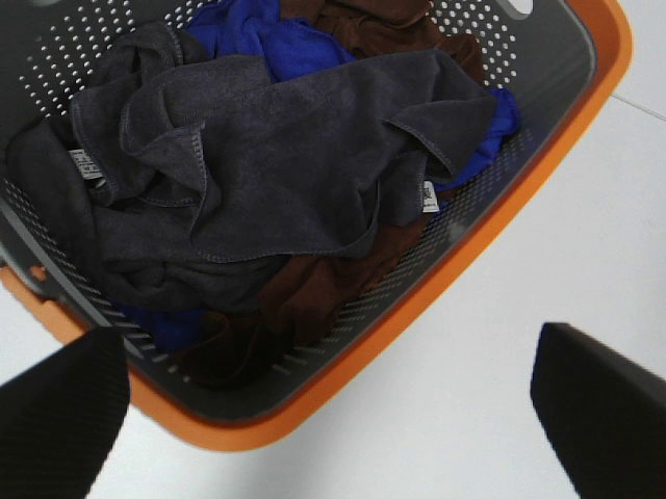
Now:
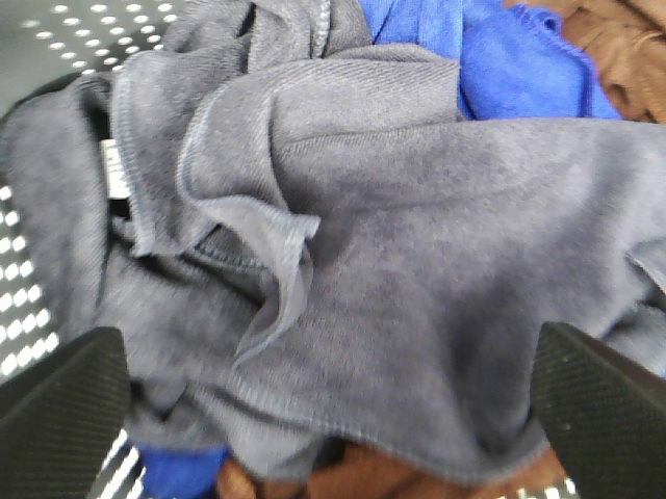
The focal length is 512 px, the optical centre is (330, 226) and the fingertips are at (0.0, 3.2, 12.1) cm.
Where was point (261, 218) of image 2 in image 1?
[175, 138]
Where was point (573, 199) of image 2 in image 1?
[349, 106]
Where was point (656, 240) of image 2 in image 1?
[396, 111]
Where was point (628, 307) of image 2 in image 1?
[395, 149]
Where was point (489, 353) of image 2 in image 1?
[335, 201]
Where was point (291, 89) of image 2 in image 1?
[172, 83]
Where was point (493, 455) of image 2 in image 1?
[351, 240]
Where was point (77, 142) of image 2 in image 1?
[56, 149]
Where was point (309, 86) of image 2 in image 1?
[181, 80]
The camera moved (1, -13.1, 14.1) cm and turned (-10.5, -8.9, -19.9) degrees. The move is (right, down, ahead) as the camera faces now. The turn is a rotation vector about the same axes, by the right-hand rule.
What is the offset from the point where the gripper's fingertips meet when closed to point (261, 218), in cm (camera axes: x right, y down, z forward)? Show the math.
Same point in image 1: (175, 138)
Lens distortion: small
With the camera's turn undone = (175, 138) rotated by (10.5, 8.9, 19.9) degrees = (307, 7)
Shift in y = 7 - 218 = -211 px
Pixels from centre = 7 - 226 = -219 px
Depth = (focal length · move down - pixels from centre · move ahead) / shift = (512 · (-13.1) - (-219) · 14.1) / (-211) = (-6707.2 - (-3087.9)) / (-211) = -3619.3 / (-211) = 17.2 cm
Right of the camera = (x - centre x) · depth / focal length = (261 - 330) · 17.2 / 512 = -2.3 cm
Down from the camera = (y - centre y) · depth / focal length = (218 - 226) · 17.2 / 512 = -0.3 cm
Offset = (right, down, depth) - fingertips = (-2.3, -0.3, 17.2) - (0.0, 3.2, 12.1) = (-2.3, -3.5, 5.1) cm
Is that point where the fingertips would close? no
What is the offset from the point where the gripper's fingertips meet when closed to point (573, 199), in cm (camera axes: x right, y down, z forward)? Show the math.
Same point in image 1: (349, 106)
Lens distortion: small
With the camera's turn undone = (349, 106) rotated by (10.5, 8.9, 19.9) degrees = (493, 28)
Shift in y = 28 - 199 = -171 px
Pixels from centre = 28 - 226 = -198 px
Depth = (focal length · move down - pixels from centre · move ahead) / shift = (512 · (-13.1) - (-198) · 14.1) / (-171) = (-6707.2 - (-2791.8)) / (-171) = -3915.4 / (-171) = 22.9 cm
Right of the camera = (x - centre x) · depth / focal length = (573 - 330) · 22.9 / 512 = 10.9 cm
Down from the camera = (y - centre y) · depth / focal length = (199 - 226) · 22.9 / 512 = -1.2 cm
Offset = (right, down, depth) - fingertips = (10.9, -1.2, 22.9) - (0.0, 3.2, 12.1) = (10.9, -4.4, 10.8) cm
Is that point where the fingertips would close? no
